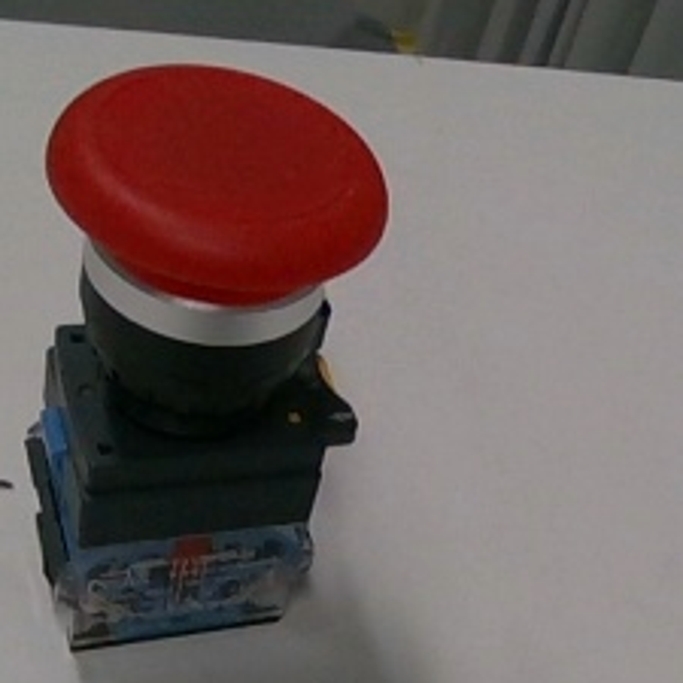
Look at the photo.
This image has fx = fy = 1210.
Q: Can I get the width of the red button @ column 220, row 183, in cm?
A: My estimate is 3.5 centimetres.
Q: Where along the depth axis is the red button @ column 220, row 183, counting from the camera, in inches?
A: 5.0 inches.
